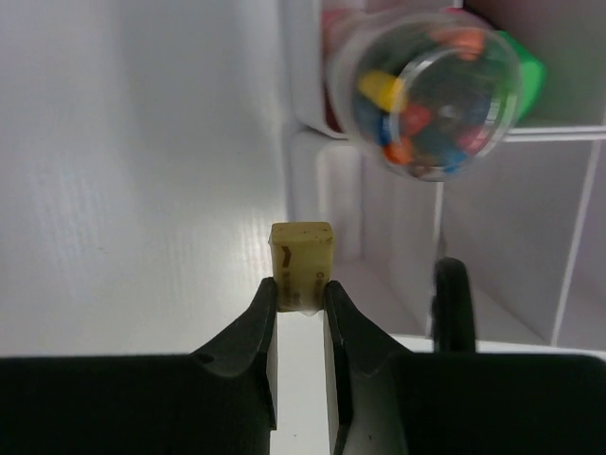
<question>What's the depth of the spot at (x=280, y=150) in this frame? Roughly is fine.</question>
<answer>Around 9 inches.</answer>
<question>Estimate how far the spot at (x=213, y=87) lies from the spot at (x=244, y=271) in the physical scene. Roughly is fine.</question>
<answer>They're about 4 inches apart.</answer>
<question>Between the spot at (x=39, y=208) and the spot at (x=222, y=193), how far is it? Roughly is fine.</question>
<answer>It comes to 4 inches.</answer>
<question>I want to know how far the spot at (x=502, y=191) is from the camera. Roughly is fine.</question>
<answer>Approximately 7 inches.</answer>
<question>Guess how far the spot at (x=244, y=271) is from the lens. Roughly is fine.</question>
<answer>The camera is 10 inches from the spot at (x=244, y=271).</answer>
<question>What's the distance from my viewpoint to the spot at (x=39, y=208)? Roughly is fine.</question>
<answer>The camera is 8 inches from the spot at (x=39, y=208).</answer>
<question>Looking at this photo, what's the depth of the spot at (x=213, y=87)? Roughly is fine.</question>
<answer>About 8 inches.</answer>
